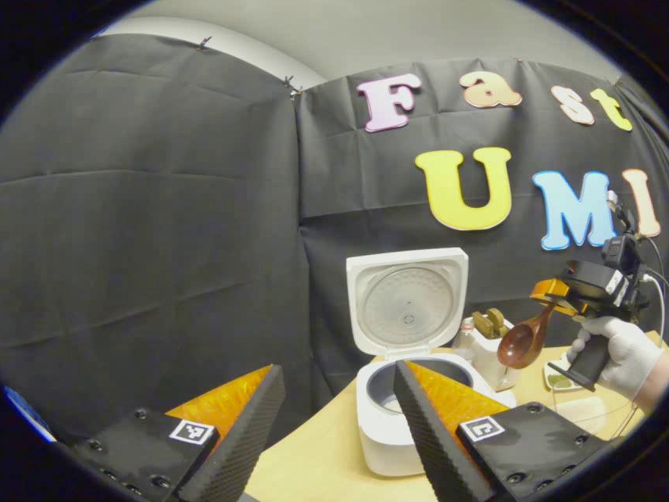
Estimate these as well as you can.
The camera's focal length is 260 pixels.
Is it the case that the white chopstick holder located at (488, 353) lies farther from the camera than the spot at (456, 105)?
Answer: No
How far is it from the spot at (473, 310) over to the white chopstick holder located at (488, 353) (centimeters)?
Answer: 37.6 cm
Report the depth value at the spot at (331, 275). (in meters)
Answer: 1.077 m
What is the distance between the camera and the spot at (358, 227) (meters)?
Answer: 1.017 m
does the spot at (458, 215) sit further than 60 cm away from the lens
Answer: Yes
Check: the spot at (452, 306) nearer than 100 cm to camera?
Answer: Yes
